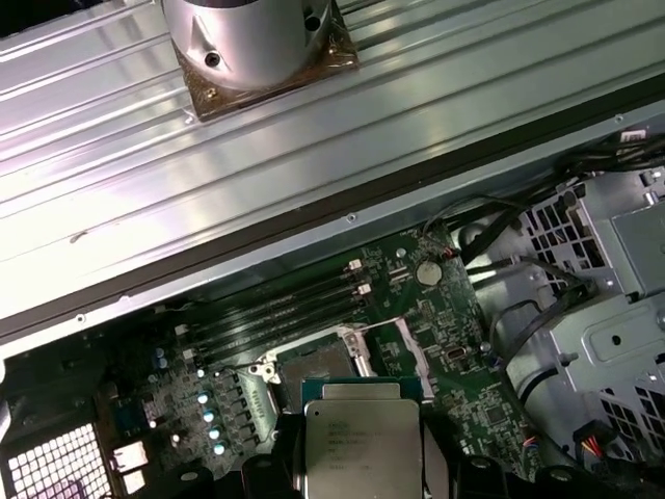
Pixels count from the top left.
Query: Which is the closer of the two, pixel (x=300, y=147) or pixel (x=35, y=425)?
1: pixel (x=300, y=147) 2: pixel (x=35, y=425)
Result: 2: pixel (x=35, y=425)
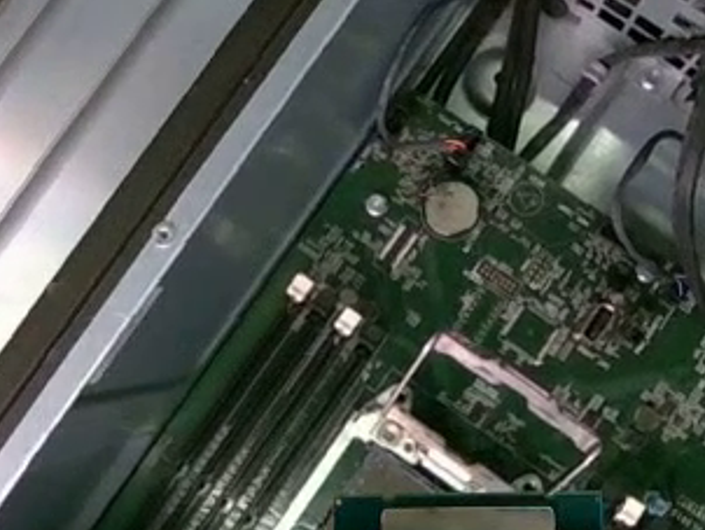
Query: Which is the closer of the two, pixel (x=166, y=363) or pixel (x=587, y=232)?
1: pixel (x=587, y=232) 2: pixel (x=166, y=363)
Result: 2: pixel (x=166, y=363)
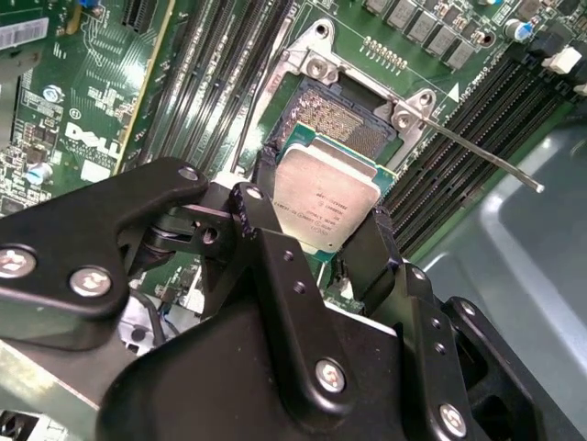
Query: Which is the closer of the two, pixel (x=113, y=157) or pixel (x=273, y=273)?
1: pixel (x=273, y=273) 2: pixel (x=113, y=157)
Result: 1: pixel (x=273, y=273)
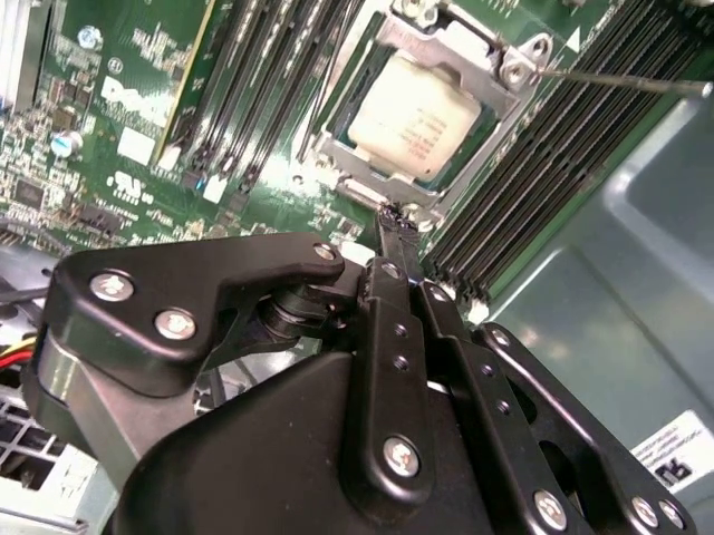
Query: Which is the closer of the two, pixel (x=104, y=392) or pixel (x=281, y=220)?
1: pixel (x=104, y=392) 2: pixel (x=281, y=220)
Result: 1: pixel (x=104, y=392)
